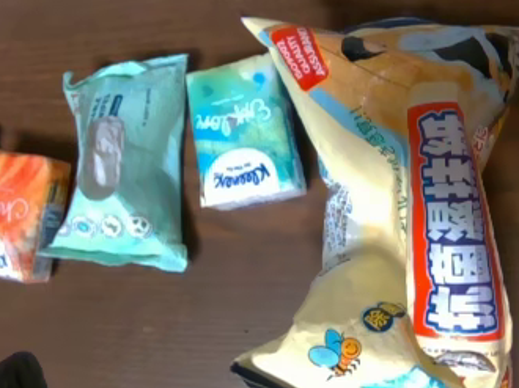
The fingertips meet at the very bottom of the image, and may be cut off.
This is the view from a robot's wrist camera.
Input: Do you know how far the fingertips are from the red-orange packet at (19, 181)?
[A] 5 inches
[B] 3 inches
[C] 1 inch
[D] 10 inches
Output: D
